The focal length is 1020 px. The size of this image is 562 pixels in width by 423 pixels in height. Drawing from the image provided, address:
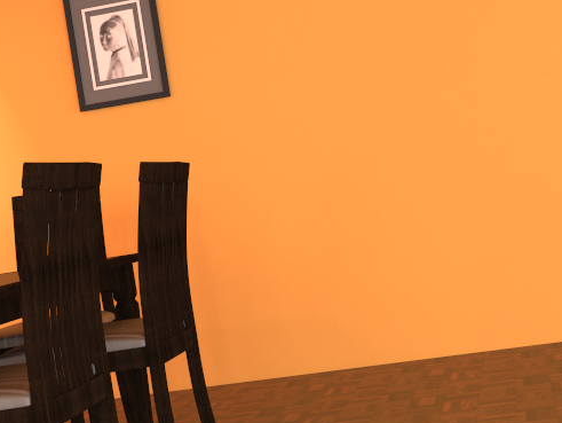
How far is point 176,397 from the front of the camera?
149 inches

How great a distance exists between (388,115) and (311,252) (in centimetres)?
58

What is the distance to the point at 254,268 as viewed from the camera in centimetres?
383

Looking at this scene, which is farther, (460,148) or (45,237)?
(460,148)

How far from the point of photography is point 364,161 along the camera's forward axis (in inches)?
146

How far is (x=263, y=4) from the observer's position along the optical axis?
3.78m

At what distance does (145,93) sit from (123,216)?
0.48m

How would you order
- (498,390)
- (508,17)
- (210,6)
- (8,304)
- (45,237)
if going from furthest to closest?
(210,6)
(508,17)
(498,390)
(8,304)
(45,237)

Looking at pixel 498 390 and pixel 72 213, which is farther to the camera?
pixel 498 390

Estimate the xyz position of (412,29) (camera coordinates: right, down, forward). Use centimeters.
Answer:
(48, -66, 366)

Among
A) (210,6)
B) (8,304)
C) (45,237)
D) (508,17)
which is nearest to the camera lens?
(45,237)

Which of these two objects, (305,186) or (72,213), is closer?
(72,213)

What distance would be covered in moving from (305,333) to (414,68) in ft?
3.48

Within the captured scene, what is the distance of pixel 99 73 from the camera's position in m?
3.91

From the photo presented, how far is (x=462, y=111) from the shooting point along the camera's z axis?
363 centimetres

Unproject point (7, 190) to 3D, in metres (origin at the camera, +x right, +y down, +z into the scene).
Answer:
(-1.06, -0.08, 4.03)

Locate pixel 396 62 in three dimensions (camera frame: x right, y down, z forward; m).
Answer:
(0.42, -0.54, 3.68)

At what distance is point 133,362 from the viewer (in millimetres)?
2407

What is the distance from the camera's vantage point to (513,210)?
11.8 ft

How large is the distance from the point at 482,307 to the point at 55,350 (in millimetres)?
2086

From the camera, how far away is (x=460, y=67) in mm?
3627

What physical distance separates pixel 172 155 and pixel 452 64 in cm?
111

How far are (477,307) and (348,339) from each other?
1.62 feet
